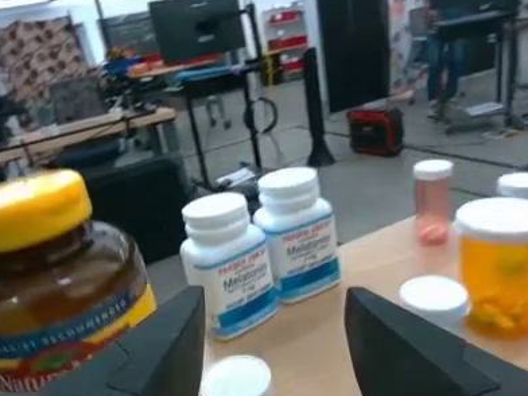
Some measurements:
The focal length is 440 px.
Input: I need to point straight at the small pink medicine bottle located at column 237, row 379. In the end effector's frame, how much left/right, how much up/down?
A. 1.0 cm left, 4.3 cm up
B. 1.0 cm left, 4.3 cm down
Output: B
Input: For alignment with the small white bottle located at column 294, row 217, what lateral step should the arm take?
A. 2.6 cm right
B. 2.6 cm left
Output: A
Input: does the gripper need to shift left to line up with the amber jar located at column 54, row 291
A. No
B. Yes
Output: B
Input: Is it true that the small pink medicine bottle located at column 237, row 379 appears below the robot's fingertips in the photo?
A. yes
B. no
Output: A
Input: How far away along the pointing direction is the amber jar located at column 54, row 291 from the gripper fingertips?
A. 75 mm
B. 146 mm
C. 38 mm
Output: C
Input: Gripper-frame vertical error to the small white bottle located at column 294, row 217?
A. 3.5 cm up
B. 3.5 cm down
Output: B
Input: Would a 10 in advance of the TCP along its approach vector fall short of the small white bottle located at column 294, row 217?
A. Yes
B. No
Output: B
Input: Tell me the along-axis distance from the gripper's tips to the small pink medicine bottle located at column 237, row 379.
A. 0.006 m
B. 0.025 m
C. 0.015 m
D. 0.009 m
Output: B
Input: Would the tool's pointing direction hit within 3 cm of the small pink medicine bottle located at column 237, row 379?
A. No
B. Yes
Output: A
